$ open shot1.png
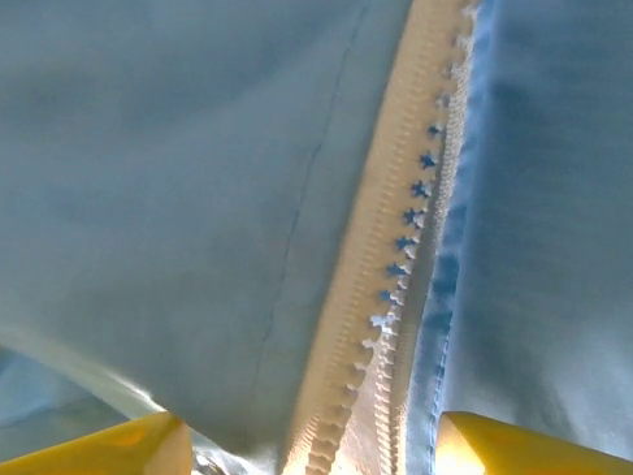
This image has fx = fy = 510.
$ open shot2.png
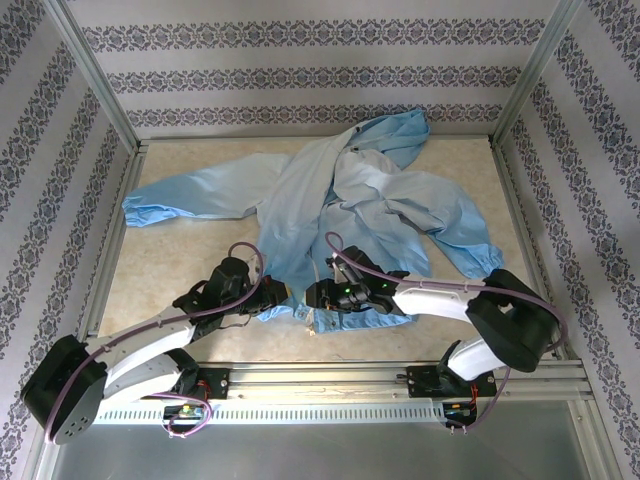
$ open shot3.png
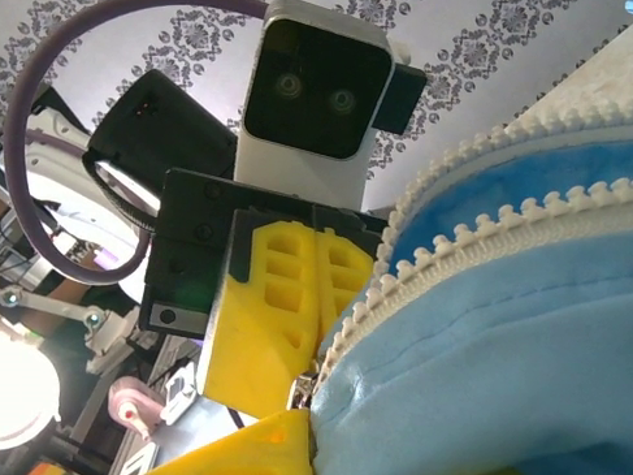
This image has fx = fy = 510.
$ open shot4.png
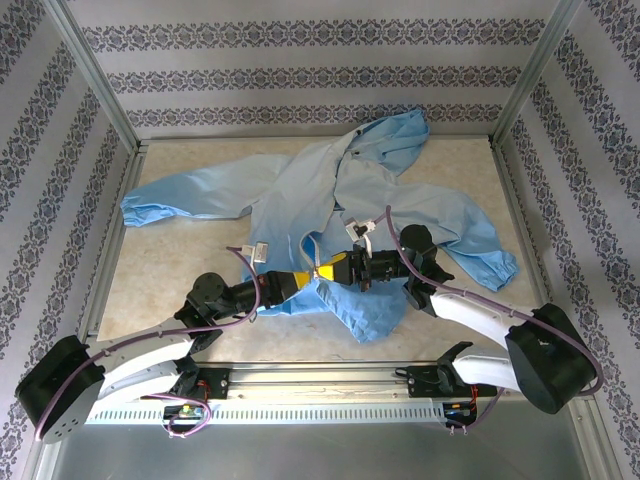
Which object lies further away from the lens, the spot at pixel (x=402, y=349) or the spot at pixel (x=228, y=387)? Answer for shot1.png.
spot at pixel (x=402, y=349)

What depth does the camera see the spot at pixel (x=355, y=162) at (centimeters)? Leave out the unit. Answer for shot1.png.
8.9

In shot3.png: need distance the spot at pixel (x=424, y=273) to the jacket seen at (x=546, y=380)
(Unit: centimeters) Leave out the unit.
2.2

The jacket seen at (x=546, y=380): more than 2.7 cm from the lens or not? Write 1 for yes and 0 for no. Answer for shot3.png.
1

